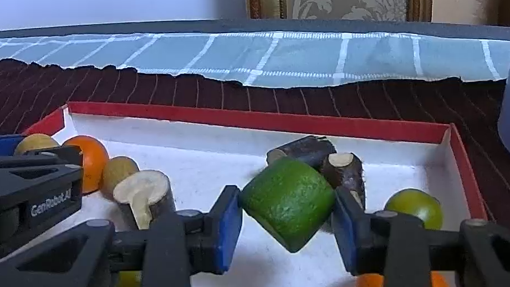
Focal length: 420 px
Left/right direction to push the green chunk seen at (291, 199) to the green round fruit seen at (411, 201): right.
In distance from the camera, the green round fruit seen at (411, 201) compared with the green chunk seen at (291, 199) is farther.
